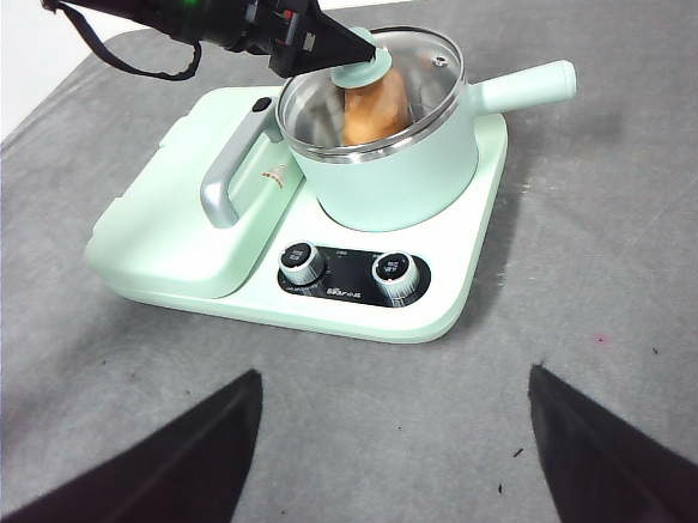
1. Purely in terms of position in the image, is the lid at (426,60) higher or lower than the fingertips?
Higher
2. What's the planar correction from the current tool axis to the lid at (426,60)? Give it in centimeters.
2.7 centimeters right, then 6.2 centimeters up
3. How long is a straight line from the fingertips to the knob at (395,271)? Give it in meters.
Roughly 0.280 meters
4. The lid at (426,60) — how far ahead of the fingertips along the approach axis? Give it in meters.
Roughly 0.359 meters
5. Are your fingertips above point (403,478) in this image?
Yes
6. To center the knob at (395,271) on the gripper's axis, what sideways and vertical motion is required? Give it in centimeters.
0.2 centimeters right, then 8.4 centimeters down
